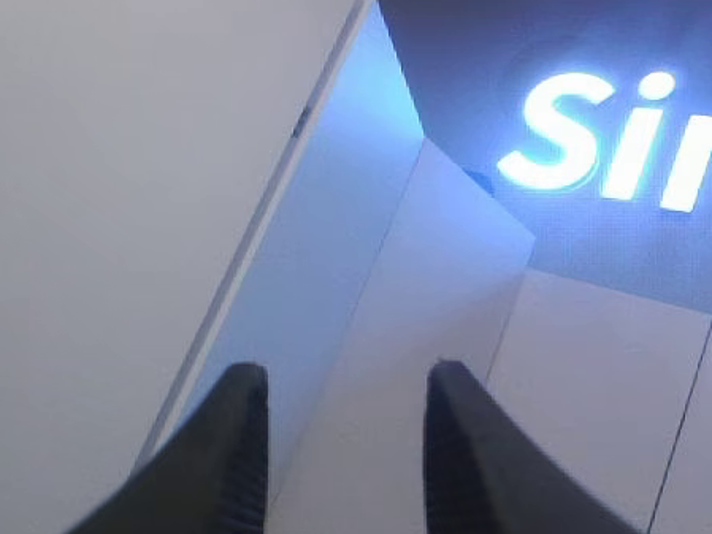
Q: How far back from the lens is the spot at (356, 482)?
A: ~130 cm
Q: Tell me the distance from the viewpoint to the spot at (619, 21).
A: ~255 cm
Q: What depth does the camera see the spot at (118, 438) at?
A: ~83 cm
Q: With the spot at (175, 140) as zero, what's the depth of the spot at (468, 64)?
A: ~188 cm
